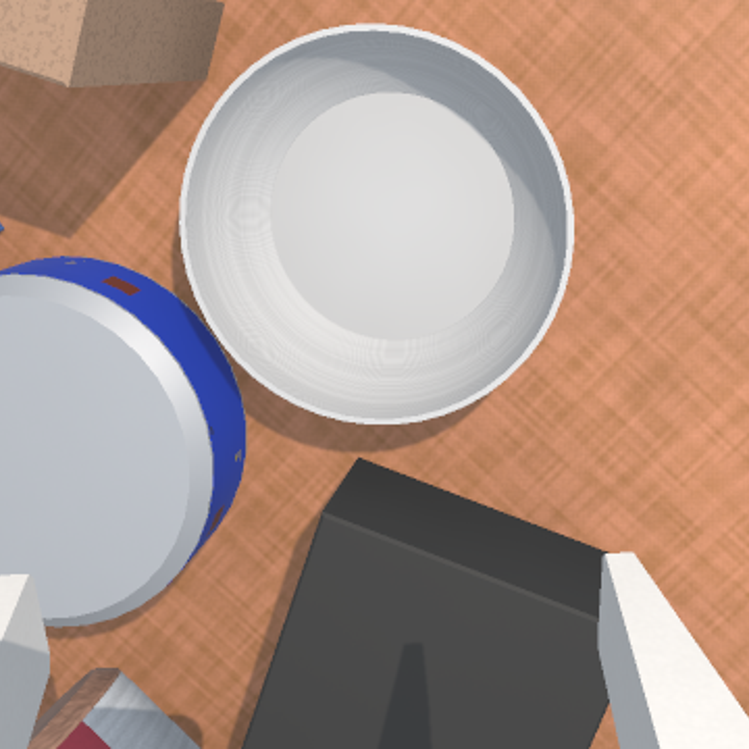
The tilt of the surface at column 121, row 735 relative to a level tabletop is 79 degrees.
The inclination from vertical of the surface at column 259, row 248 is 40 degrees.
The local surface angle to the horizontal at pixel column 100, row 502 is 0 degrees.
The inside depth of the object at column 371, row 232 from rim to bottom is 23 mm.
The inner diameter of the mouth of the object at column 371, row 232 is 82 mm.
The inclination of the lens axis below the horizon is 72 degrees.
